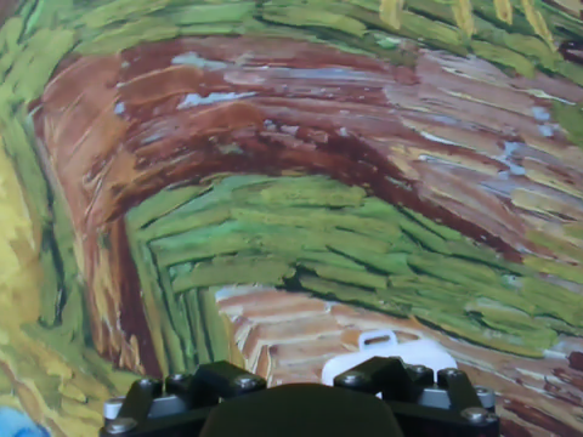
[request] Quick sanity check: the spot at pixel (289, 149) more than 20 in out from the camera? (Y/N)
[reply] N
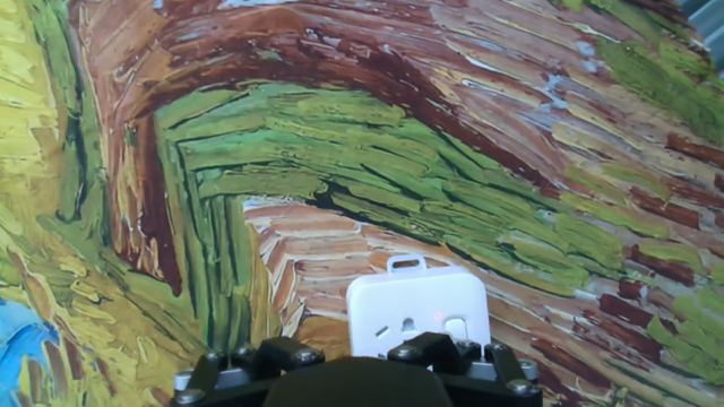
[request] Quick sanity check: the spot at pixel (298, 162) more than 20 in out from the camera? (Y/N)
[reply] N
